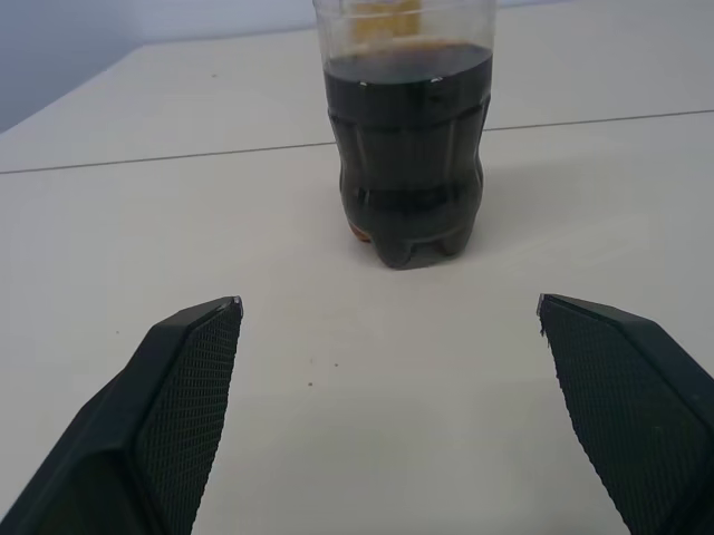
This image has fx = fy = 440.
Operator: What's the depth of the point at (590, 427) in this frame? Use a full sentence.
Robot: The point at (590, 427) lies at roughly 82 millimetres from the camera.
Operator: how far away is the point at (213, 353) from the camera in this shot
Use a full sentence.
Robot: Judging by eye, the point at (213, 353) is 84 millimetres from the camera.
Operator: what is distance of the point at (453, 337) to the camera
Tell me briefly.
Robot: The point at (453, 337) sits 166 millimetres from the camera.
